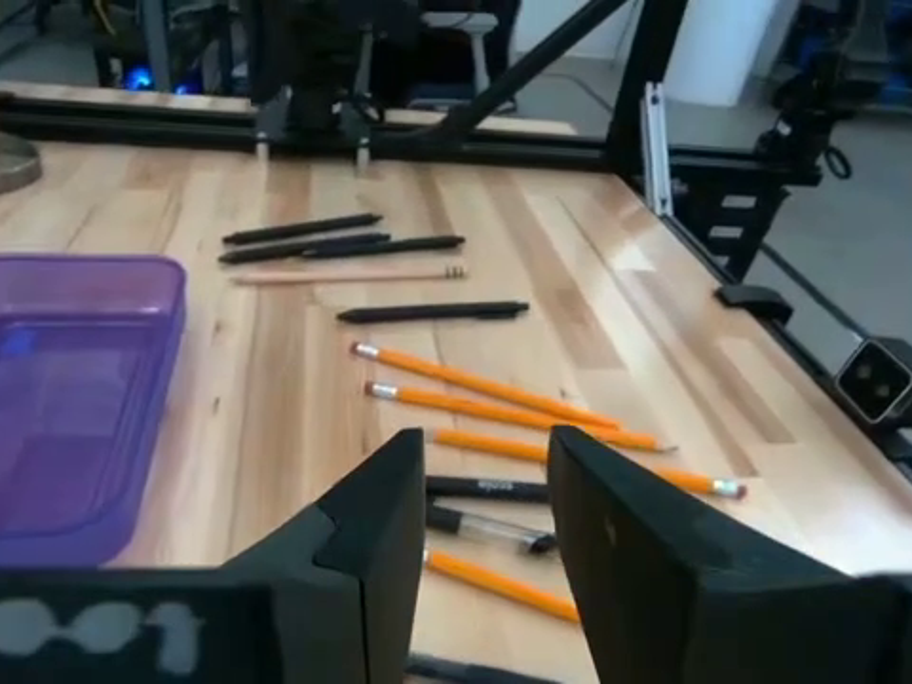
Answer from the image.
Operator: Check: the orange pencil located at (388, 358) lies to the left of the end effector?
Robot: yep
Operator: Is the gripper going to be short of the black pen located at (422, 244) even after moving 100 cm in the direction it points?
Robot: nope
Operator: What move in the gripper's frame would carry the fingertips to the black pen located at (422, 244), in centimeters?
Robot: 2.5 to the left, 4.1 down and 43.0 forward
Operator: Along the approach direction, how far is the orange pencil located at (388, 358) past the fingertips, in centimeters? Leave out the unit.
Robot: 27.7
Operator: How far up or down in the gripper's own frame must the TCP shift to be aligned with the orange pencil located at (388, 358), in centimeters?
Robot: 8.7 down
